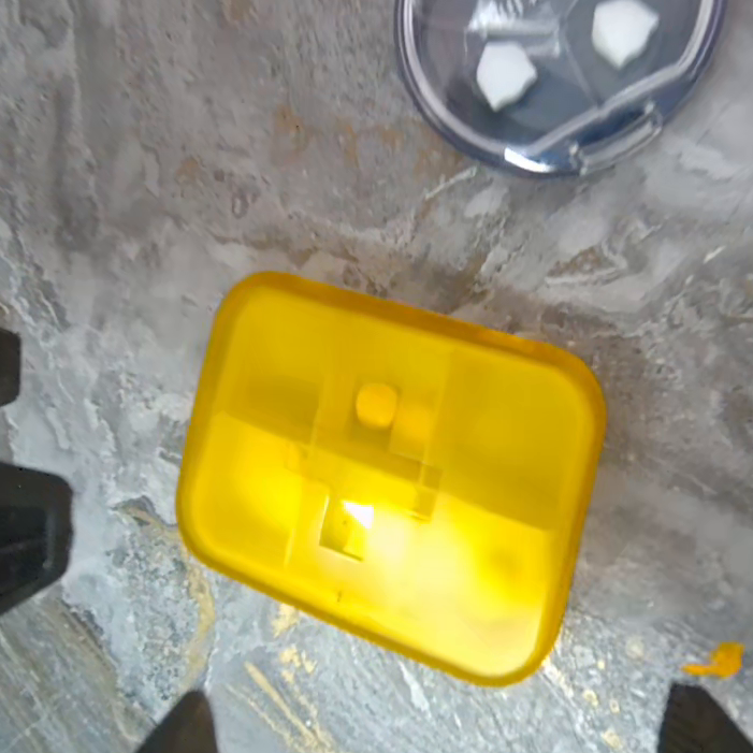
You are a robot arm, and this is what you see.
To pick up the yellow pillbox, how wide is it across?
Approximately 9.4 centimetres.

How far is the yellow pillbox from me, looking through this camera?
Approximately 15.9 centimetres.

